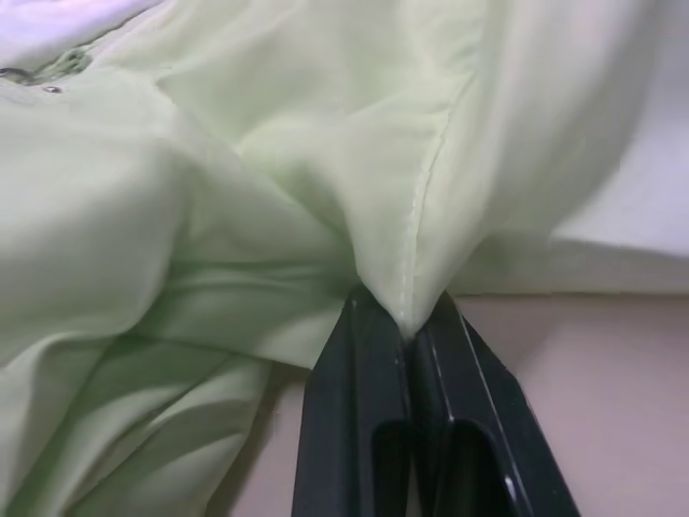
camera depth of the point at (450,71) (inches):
4
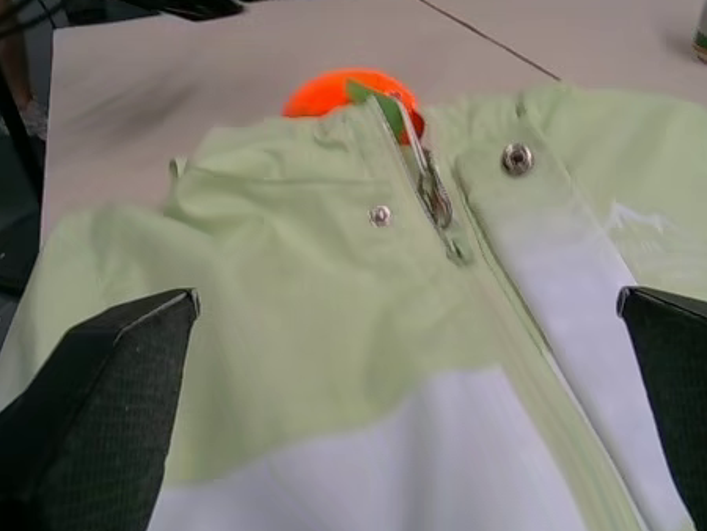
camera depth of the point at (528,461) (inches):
7
